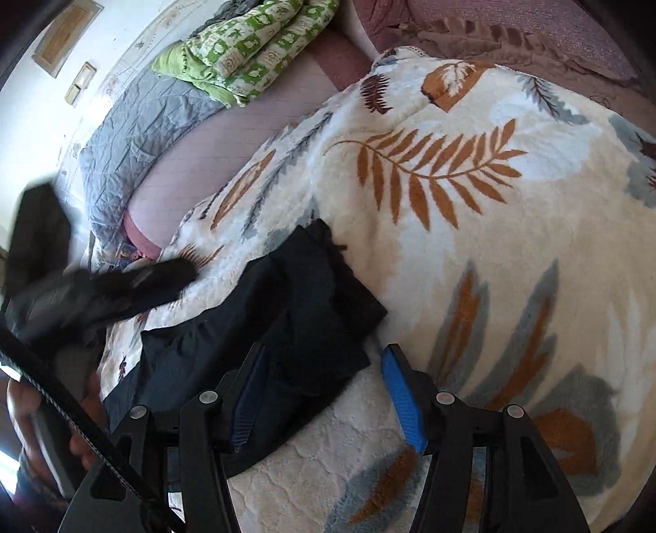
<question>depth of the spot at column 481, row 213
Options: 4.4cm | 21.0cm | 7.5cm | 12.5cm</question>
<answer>12.5cm</answer>
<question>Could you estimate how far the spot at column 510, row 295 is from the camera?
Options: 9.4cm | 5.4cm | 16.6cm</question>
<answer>9.4cm</answer>
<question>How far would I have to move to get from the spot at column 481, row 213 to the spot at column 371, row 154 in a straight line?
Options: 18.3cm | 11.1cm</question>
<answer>11.1cm</answer>
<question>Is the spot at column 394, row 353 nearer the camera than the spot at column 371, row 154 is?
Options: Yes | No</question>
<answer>Yes</answer>
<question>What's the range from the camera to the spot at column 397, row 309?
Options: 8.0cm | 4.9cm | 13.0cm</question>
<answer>13.0cm</answer>
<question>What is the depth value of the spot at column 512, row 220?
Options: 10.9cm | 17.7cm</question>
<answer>10.9cm</answer>
